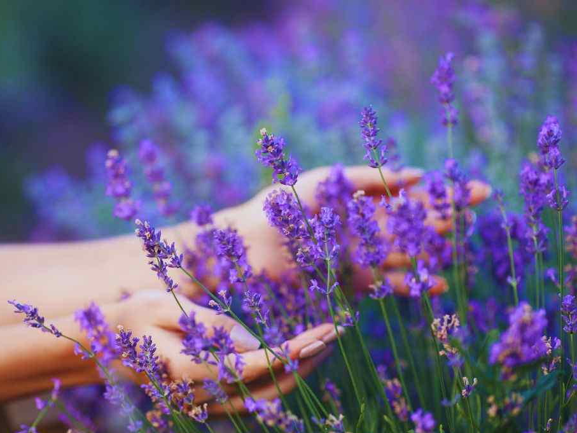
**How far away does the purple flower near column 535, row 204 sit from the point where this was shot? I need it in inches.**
26.6

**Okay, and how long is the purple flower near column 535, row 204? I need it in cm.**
5.5

